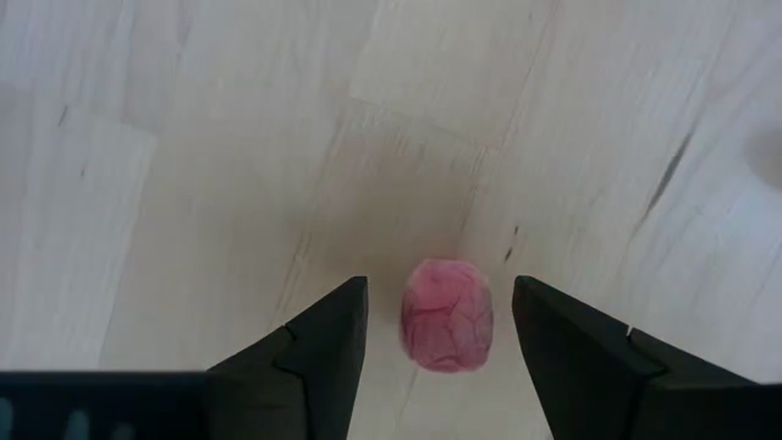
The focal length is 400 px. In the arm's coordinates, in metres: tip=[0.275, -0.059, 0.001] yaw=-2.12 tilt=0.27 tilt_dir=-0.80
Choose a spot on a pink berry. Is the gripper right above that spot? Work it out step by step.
Pink berry: at (446, 304)
Going straight down, the gripper lands at: (431, 292)
Offset right in the image ≈ 0.003 m
Offset up in the image ≈ -0.002 m
Image right, in the arm's axes = (cos(yaw), sin(yaw)) = (cos(-2.12), sin(-2.12)) = (-0.522, -0.853)
Image up, in the arm's axes = (-sin(yaw), cos(yaw)) = (0.853, -0.522)
Move = offset right × image right + offset up × image up = 0.003 × (-0.522, -0.853) + (-0.002) × (0.853, -0.522) = (-0.003, -0.002) m
Target = tip + move = (0.275, -0.059) + (-0.003, -0.002) = (0.272, -0.061) m
Length of the move = √((-0.003)² + (-0.002)²) = 0.004 m
Lined up (within 0.02 m)? 0.004 < 0.02, so yes
